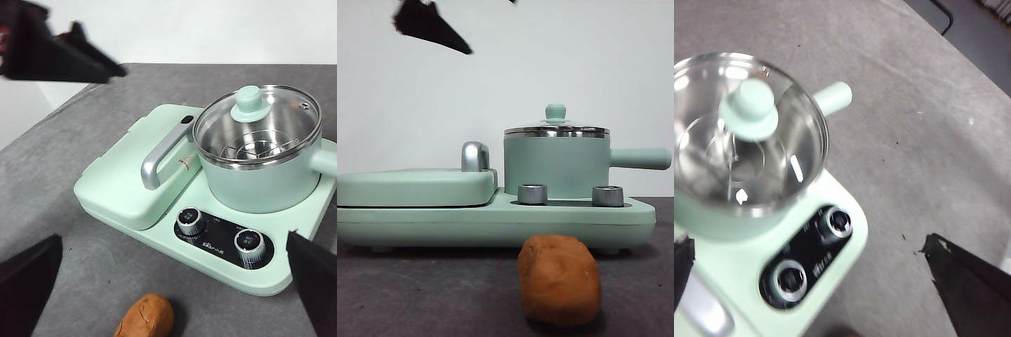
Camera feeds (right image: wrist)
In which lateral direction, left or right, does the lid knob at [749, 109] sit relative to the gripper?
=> left
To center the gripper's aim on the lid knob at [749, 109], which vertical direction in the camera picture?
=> up
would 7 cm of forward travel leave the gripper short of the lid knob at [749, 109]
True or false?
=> true
